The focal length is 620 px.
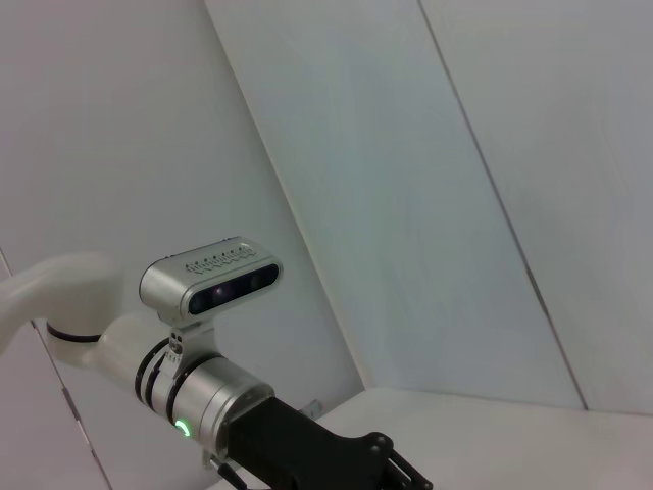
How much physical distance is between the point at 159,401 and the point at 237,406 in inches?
2.33

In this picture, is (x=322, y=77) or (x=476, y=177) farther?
(x=322, y=77)

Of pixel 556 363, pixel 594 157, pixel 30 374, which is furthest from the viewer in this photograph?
pixel 30 374

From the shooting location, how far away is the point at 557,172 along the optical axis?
0.544 metres

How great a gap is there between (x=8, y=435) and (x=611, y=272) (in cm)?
68.4

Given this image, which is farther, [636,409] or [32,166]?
[32,166]

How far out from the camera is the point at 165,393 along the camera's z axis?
409 millimetres

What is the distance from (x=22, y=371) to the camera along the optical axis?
751mm

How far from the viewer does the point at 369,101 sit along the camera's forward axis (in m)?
0.716

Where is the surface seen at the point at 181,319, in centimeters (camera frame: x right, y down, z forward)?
(-9.6, 4.5, 38.9)

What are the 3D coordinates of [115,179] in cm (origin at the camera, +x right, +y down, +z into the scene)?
(-29.1, -9.0, 83.2)

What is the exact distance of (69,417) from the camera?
77.2 cm

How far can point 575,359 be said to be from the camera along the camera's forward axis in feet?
1.950

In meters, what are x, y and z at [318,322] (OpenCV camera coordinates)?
(-0.022, 0.116, 0.946)

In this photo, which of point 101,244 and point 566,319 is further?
point 101,244

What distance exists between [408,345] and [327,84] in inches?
13.85

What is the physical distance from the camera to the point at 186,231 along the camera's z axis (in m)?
0.869

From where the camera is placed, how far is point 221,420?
1.256 feet

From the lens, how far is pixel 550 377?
629 millimetres

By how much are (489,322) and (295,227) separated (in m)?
0.374

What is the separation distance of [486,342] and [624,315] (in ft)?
0.585

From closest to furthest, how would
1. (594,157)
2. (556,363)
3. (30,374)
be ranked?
(594,157) < (556,363) < (30,374)

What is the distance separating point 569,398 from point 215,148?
58.0 cm
